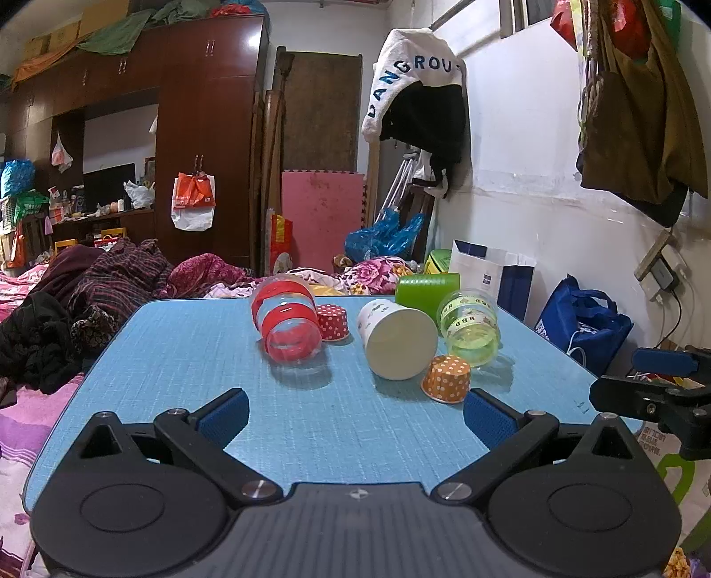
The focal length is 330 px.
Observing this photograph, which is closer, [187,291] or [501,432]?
[501,432]

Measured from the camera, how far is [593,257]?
2.241 ft

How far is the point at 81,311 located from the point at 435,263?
1.305 meters

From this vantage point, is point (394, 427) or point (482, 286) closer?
point (394, 427)

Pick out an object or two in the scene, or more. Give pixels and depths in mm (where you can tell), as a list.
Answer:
- white paper cup (396, 340): 297 mm
- orange dotted cup (447, 378): 279 mm
- red dotted cup (333, 320): 370 mm
- blue table (178, 356): 315 mm
- clear yellow-green cup (471, 327)
- green cup (425, 289): 422 mm

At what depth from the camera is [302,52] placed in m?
2.231

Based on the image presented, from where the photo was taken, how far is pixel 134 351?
310 millimetres

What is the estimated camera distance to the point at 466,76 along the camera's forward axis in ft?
3.859

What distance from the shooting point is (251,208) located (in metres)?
2.291

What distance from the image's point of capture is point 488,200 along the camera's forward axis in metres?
1.169

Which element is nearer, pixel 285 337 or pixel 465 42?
pixel 285 337

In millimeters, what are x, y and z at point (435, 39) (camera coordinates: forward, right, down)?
(1090, 365, -1267)

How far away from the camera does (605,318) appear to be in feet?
1.988

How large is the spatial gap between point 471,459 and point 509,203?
1.065 meters

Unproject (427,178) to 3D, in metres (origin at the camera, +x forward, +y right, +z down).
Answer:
(1.422, 0.332, -0.637)

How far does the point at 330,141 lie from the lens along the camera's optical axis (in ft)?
8.564

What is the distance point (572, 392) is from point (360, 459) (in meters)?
0.250

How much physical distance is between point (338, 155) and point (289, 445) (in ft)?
9.467
